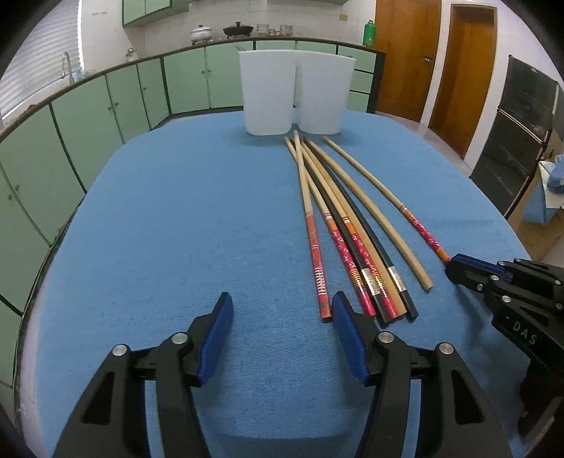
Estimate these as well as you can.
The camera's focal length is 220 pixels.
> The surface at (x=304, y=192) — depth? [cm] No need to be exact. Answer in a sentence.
The camera sees the surface at (x=304, y=192) at a depth of 19 cm.
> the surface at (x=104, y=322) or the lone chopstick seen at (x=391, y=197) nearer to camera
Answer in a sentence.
Between the surface at (x=104, y=322) and the lone chopstick seen at (x=391, y=197), the lens is nearest to the surface at (x=104, y=322).
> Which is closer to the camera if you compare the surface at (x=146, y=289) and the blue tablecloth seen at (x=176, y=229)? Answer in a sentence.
Of the two, the surface at (x=146, y=289) and the blue tablecloth seen at (x=176, y=229), the one nearest the camera is the surface at (x=146, y=289).
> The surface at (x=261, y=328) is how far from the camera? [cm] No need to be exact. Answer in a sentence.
Relative to the camera, the surface at (x=261, y=328) sits at a depth of 12 cm.
